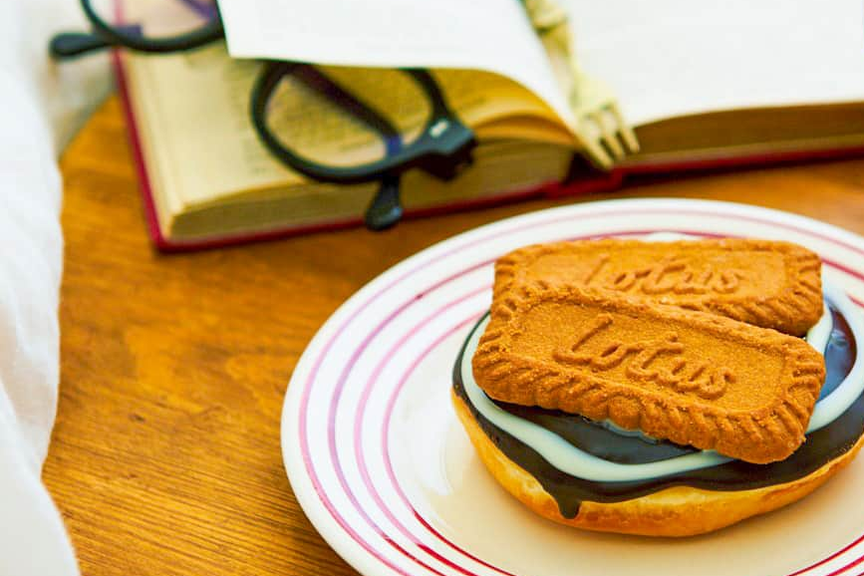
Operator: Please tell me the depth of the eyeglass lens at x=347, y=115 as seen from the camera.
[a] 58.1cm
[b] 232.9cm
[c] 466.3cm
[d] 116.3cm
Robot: a
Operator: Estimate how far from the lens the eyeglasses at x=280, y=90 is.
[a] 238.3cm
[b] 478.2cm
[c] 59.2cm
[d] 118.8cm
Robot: c
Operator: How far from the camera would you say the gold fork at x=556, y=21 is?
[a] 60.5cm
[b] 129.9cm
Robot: a
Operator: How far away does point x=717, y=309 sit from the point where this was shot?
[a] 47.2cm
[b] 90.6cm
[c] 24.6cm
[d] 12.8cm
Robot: a
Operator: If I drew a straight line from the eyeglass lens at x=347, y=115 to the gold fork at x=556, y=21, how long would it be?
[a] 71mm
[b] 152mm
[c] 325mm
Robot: a
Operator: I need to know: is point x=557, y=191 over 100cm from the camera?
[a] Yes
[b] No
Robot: b
